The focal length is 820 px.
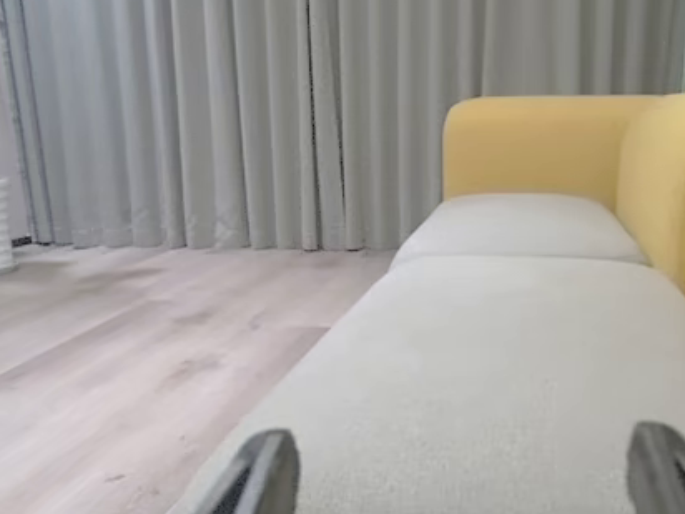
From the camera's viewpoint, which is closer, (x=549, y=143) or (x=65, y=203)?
(x=549, y=143)

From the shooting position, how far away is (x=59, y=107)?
3.99 meters

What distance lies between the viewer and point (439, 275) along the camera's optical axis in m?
1.37

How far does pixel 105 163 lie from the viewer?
399.2 cm

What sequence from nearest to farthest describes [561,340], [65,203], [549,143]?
[561,340] < [549,143] < [65,203]

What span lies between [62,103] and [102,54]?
0.963 feet

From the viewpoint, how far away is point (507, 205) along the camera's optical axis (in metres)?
2.35

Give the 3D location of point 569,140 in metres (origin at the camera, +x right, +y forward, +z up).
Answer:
(0.757, 2.749, 0.386)

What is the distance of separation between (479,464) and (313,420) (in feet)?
0.57

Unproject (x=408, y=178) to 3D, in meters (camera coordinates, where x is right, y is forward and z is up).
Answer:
(0.298, 3.739, 0.339)

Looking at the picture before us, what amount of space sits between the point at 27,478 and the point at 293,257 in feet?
7.25

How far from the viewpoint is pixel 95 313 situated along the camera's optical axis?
2.72 metres

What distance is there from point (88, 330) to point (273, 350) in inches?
23.81

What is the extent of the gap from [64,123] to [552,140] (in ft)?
7.53

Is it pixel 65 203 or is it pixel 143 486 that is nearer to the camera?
pixel 143 486

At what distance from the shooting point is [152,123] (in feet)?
12.87

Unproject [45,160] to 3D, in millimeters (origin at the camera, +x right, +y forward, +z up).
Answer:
(-1333, 4040, 416)

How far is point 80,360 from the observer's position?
2.23 meters

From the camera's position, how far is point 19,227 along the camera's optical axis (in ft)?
13.26

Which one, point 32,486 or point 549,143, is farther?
point 549,143

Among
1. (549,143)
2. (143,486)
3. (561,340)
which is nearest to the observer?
(561,340)

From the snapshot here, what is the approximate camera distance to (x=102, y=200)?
4017 millimetres

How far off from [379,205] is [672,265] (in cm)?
226.9
